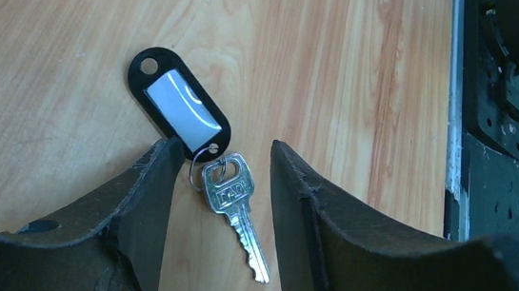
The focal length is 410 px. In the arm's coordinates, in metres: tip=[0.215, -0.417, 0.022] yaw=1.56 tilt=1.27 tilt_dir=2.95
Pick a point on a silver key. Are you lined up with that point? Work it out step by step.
Silver key: pixel (229, 194)
Where the gripper would land, going straight down: (211, 151)
Error right in the picture ≈ 0.011 m
Error up in the picture ≈ -0.015 m
Picture right, in the arm's axes = (cos(yaw), sin(yaw)) = (cos(1.56), sin(1.56)) = (0.011, 1.000)
Picture up, in the arm's axes = (-sin(yaw), cos(yaw)) = (-1.000, 0.011)
Move = error right * picture right + error up * picture up = 0.011 * (0.011, 1.000) + (-0.015) * (-1.000, 0.011) = (0.015, 0.011) m
New position = tip + move = (0.215, -0.417) + (0.015, 0.011) = (0.230, -0.406) m
Length of the move = sqrt(0.015^2 + 0.011^2) = 0.019 m
Lined up (within 0.02 m)? 0.019 < 0.02, so yes
